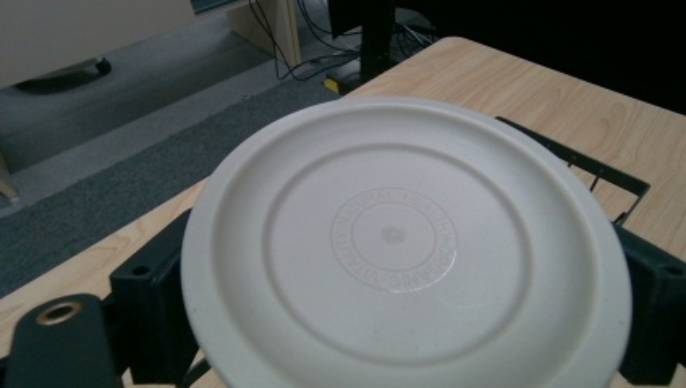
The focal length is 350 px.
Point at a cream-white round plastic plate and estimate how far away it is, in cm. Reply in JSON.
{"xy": [403, 259], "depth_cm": 7.3}
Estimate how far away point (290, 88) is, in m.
1.496
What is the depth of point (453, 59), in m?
0.468
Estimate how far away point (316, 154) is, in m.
0.085
